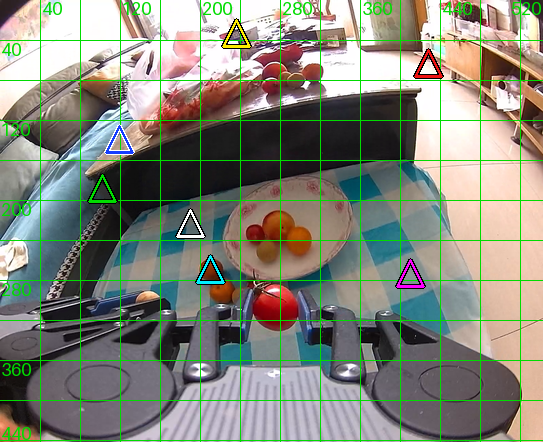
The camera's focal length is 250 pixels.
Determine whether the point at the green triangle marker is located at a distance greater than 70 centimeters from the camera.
No.

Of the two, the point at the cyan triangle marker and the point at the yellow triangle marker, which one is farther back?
point at the yellow triangle marker

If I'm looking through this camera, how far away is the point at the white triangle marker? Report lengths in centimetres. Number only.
44.8

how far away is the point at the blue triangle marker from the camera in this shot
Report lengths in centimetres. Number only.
49.6

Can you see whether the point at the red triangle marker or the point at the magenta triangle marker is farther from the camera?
point at the red triangle marker

